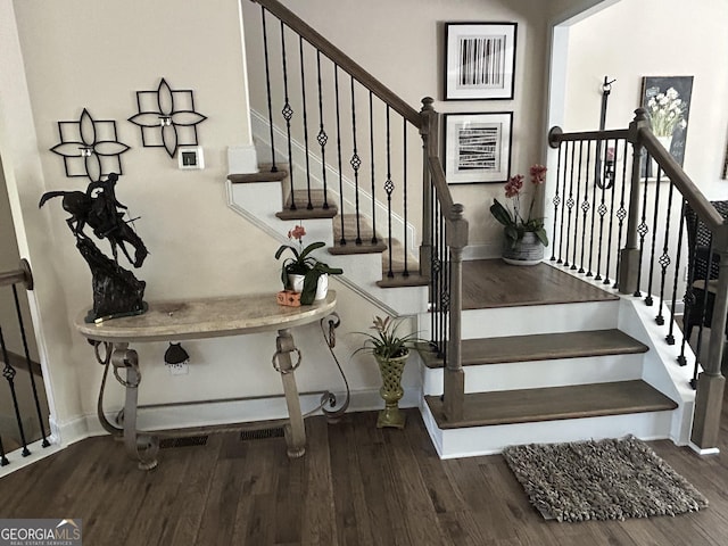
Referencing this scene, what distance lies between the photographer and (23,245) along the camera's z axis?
2.65 meters

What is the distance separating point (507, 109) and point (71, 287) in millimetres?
3286

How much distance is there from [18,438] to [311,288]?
3404 mm

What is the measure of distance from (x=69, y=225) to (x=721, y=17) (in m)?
4.87

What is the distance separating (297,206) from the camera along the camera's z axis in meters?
2.94

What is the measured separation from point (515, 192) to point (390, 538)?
2.78m

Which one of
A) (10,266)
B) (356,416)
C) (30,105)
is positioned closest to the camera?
(30,105)

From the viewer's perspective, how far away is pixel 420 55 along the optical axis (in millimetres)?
3918

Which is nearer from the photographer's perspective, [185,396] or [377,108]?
[185,396]

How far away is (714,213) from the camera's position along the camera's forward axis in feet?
8.06

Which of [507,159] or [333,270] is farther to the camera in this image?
[507,159]

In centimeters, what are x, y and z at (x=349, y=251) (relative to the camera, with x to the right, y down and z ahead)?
(-8, -11, 285)

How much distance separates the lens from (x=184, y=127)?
8.67 ft

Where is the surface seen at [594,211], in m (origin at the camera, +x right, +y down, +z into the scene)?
(1.83, -0.49, 4.14)

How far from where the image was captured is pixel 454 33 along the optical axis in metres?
3.89

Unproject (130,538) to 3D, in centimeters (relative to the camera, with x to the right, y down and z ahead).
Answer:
(-94, 107, 211)

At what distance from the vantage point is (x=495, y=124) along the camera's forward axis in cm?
410

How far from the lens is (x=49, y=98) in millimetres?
2529

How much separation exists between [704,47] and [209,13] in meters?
3.87

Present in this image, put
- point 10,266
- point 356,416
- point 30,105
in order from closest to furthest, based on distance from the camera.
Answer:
point 30,105, point 356,416, point 10,266

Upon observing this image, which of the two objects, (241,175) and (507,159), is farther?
(507,159)

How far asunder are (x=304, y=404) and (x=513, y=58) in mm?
3005

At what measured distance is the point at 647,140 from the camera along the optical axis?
9.53 feet
